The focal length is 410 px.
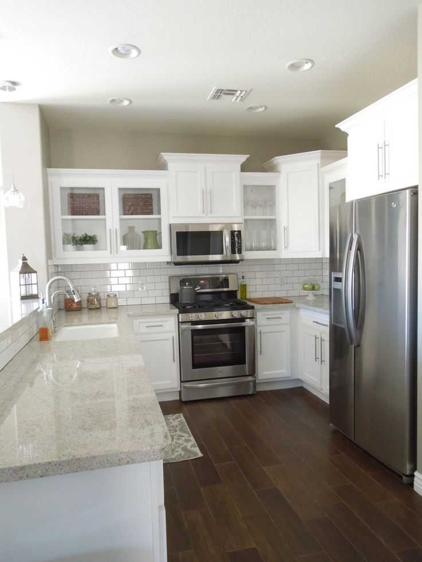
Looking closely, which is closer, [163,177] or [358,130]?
[358,130]

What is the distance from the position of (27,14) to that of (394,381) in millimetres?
2910

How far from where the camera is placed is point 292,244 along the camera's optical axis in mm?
4254

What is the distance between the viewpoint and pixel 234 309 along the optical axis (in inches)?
156

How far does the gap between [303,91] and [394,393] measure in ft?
7.88

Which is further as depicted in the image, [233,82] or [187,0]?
[233,82]

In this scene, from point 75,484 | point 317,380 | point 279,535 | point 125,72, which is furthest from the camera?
point 317,380

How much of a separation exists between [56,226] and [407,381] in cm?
315

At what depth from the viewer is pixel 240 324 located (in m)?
3.98

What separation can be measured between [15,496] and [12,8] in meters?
2.28

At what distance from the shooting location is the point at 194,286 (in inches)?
172

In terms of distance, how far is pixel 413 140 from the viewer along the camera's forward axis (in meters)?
2.39

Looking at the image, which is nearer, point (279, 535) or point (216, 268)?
point (279, 535)

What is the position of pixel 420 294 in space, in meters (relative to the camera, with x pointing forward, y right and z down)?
(2.27, 1.17, 0.08)

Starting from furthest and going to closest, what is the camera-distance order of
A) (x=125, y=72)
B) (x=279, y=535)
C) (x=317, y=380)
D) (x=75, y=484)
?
(x=317, y=380)
(x=125, y=72)
(x=279, y=535)
(x=75, y=484)

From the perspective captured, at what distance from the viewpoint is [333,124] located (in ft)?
13.8

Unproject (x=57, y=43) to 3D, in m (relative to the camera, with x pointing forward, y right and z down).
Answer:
(2.46, -0.92, -1.43)

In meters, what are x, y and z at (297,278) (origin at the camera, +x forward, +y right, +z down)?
(4.75, 1.01, -0.03)

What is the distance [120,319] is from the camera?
3477 mm

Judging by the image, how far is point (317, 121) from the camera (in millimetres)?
4098

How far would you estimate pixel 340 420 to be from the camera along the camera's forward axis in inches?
120

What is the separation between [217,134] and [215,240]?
1247 millimetres

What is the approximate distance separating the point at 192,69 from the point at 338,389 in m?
2.53
